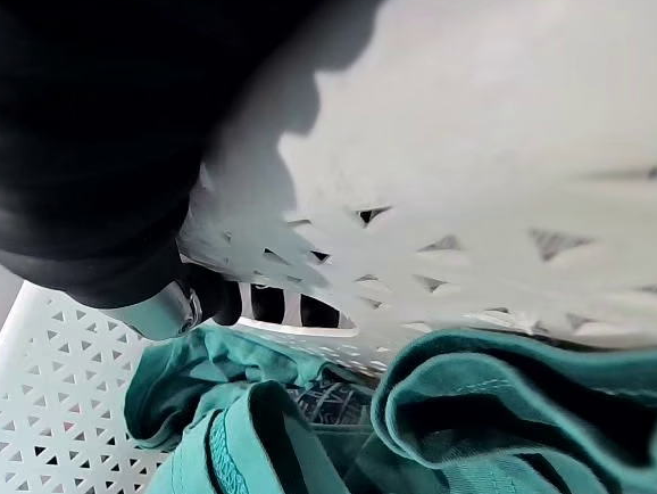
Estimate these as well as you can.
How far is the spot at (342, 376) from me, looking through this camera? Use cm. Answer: 17.0 centimeters
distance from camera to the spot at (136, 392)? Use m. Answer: 0.194 meters
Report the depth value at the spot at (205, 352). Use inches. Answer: 8.1 inches
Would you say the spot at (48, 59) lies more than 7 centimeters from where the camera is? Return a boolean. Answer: false
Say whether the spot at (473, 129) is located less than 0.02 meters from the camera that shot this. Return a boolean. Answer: false
